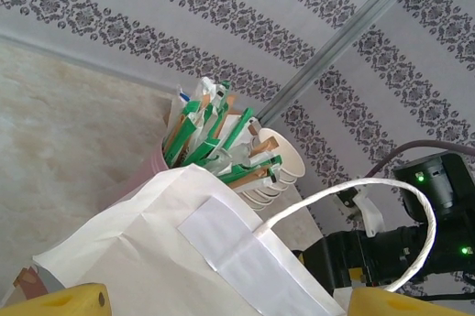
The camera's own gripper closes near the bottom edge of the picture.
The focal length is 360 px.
The estimated depth of the bag located at <215, 301> from the camera is 25.7cm.
The side offset from the fingertips to the bag located at <215, 301> works out to 0.9cm to the left.
